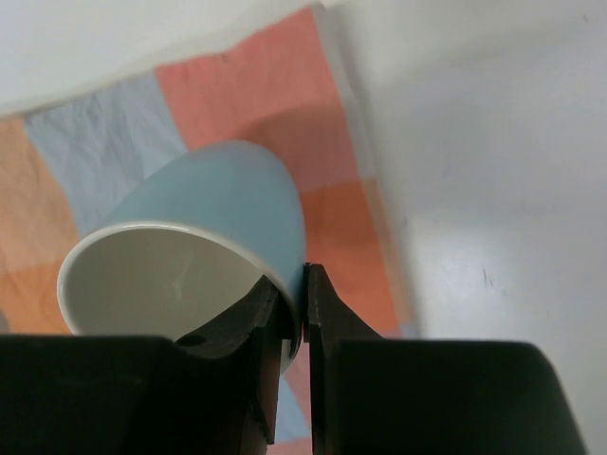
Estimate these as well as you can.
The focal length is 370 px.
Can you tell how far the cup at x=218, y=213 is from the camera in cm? 12.4 cm
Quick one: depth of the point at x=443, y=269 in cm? 26.4 cm
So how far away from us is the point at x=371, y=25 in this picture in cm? 22.0 cm
